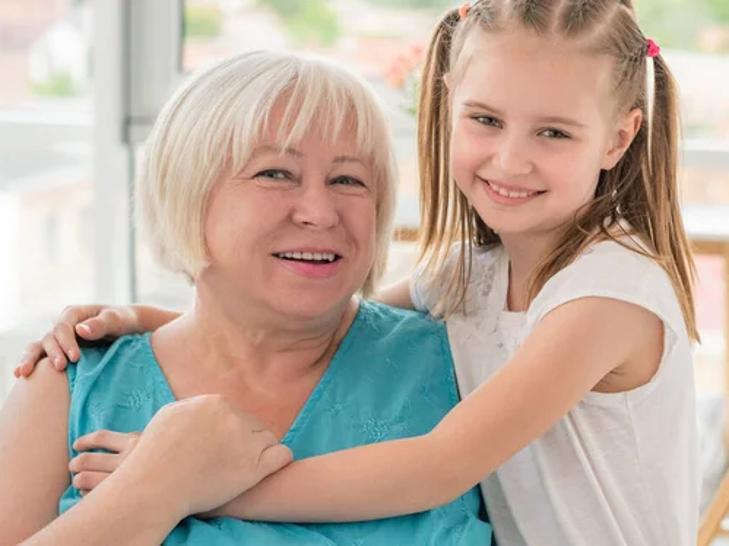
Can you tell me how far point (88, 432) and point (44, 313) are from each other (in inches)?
70.6

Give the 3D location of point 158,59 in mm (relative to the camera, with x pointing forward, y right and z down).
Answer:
(3103, -550, -571)

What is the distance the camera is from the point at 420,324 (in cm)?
183

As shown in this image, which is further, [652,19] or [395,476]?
[652,19]

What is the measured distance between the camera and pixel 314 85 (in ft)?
5.39

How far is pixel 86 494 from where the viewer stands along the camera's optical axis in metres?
1.56

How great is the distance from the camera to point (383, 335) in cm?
181

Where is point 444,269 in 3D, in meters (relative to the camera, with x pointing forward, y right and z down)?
(1.91, 0.13, -0.01)

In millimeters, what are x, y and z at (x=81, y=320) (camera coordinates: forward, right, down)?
(1808, -441, 74)

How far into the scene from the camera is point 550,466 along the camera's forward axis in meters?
1.70

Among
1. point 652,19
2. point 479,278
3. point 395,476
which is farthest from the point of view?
point 652,19

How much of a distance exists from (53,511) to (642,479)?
0.83 meters

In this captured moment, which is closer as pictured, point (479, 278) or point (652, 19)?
point (479, 278)

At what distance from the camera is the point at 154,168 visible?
1738 mm

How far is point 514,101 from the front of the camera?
1.61m

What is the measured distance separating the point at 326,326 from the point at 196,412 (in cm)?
28

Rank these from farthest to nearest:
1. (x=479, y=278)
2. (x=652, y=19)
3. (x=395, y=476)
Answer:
(x=652, y=19) → (x=479, y=278) → (x=395, y=476)

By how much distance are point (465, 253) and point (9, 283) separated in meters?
1.87

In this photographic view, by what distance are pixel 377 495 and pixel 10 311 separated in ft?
6.89

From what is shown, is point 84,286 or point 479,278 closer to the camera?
point 479,278

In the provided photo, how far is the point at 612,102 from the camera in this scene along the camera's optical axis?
65.8 inches

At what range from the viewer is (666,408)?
167 cm

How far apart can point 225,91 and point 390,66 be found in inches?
58.2
